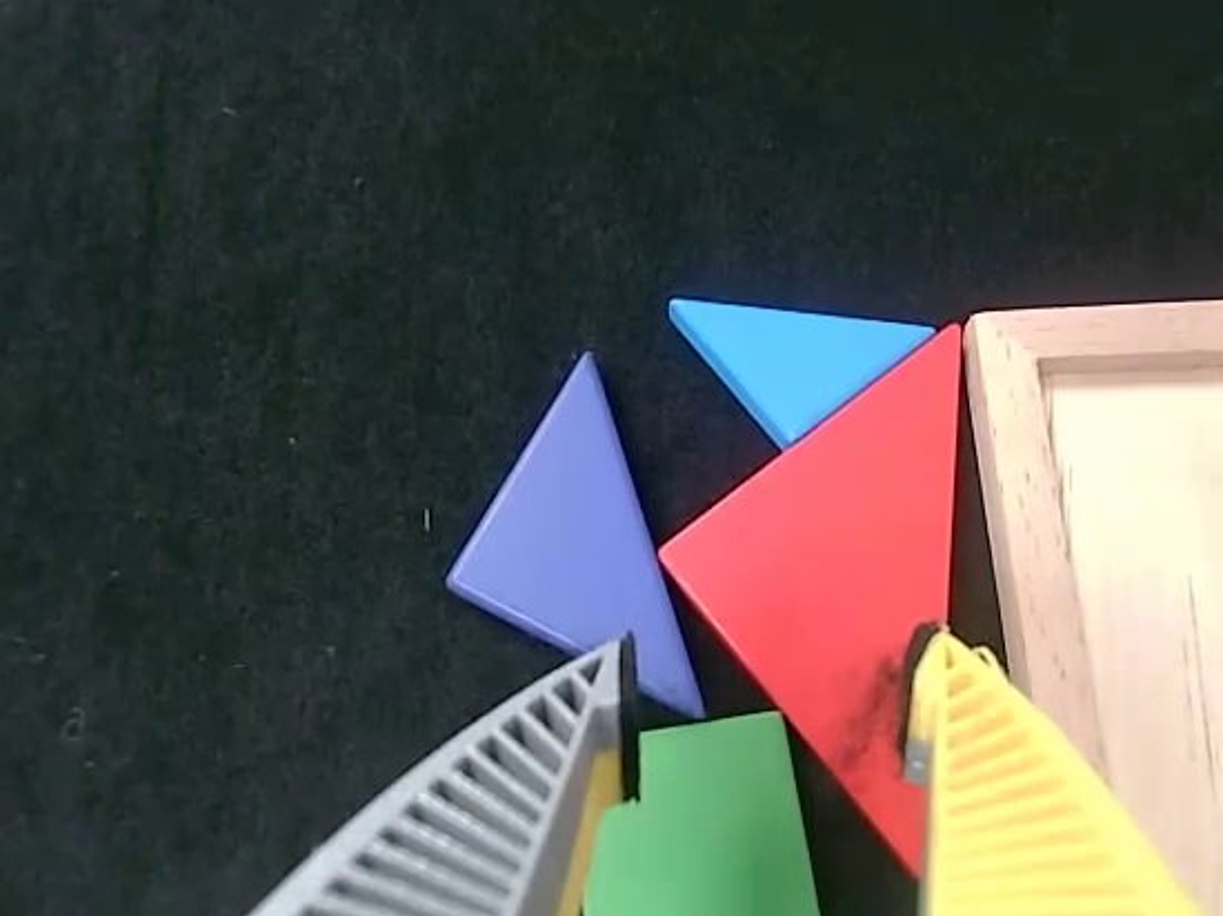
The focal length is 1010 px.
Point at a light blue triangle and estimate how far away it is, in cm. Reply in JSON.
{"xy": [797, 359], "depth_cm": 17.7}
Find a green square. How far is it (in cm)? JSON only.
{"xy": [692, 848], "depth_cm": 15.3}
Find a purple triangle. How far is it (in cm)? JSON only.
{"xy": [568, 539], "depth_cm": 16.6}
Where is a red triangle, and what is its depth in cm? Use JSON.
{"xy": [837, 583], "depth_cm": 16.5}
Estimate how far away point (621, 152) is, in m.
0.19
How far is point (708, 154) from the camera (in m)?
0.19
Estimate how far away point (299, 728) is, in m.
0.17
